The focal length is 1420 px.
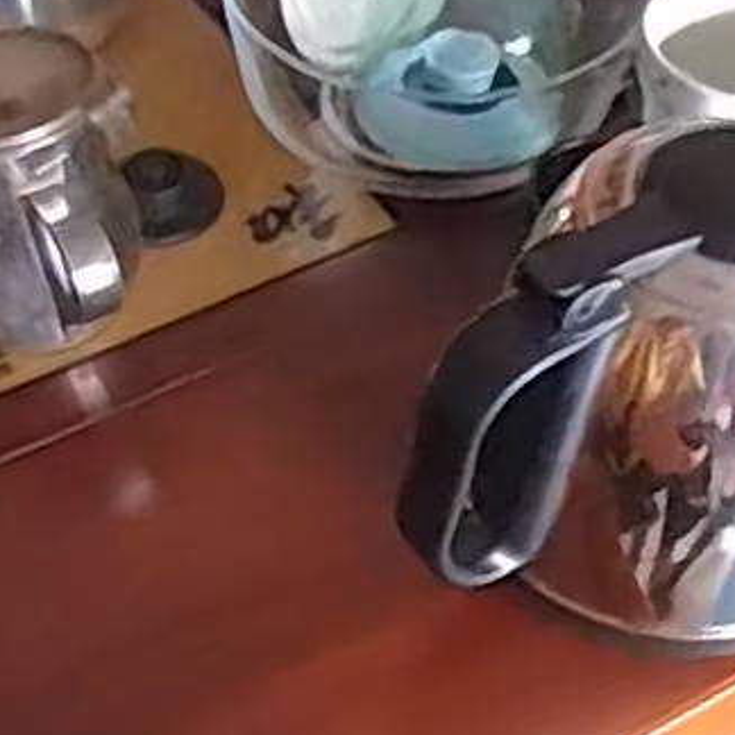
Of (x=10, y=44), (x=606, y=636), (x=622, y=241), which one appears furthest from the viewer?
(x=10, y=44)

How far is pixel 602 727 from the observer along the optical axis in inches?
17.16

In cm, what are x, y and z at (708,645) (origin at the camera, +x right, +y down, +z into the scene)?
(10.6, 8.6, 44.6)

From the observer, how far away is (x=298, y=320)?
0.560 meters

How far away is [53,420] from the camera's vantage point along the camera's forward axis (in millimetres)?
527

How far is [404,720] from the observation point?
449 mm

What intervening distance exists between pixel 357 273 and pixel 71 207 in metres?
0.127

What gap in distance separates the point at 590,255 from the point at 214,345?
212mm

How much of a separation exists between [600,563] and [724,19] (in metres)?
0.232

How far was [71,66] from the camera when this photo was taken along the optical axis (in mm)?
505

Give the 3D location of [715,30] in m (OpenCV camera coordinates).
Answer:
(0.138, -0.134, 0.569)

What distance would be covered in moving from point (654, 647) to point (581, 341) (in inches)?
4.81

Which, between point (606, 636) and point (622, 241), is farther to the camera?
point (606, 636)

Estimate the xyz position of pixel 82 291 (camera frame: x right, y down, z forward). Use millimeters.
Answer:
(-98, -26, 485)

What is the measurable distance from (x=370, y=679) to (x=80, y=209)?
190 mm

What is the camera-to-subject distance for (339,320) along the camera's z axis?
558mm

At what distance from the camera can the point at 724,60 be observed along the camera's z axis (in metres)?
0.565

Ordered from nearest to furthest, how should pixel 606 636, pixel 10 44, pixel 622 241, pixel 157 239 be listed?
pixel 622 241
pixel 606 636
pixel 10 44
pixel 157 239

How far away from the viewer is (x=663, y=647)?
0.447 meters

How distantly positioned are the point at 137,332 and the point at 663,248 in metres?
0.251

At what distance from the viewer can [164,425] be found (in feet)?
1.726

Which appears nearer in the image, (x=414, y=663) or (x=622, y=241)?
(x=622, y=241)

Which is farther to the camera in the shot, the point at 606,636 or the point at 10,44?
the point at 10,44
